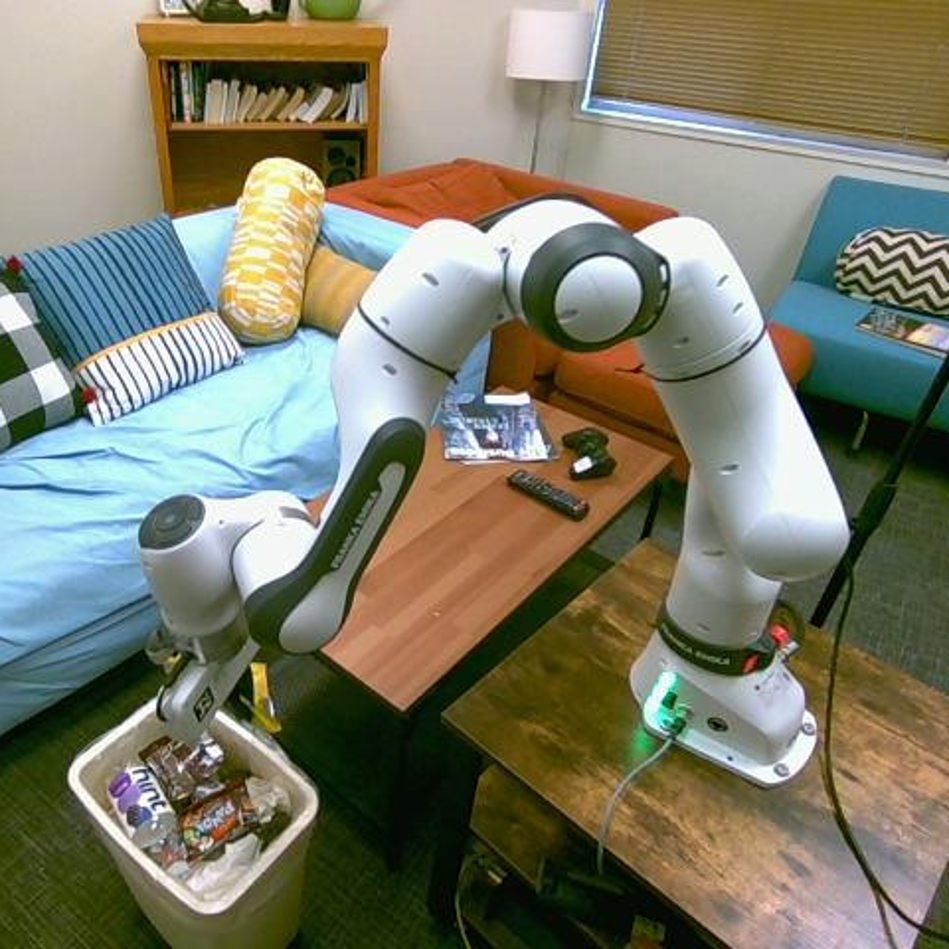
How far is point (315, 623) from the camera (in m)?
0.719
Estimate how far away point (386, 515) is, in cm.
70.9
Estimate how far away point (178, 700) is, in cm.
80.4
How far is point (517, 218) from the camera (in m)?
0.697
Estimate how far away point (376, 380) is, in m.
0.682
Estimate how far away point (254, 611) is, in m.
0.721
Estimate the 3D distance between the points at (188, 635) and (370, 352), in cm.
35.0
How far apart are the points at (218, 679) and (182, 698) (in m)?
0.061
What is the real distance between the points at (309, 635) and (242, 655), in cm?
20.4
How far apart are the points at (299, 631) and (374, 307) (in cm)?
30.0
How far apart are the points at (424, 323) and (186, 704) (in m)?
0.461
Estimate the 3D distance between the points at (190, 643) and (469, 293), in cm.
44.8
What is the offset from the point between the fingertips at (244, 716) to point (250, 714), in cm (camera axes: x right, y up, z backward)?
0.9, 0.6, 1.1
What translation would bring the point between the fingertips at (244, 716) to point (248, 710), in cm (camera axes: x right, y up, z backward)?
0.8, 1.3, 1.8
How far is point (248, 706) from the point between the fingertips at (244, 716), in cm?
2.9
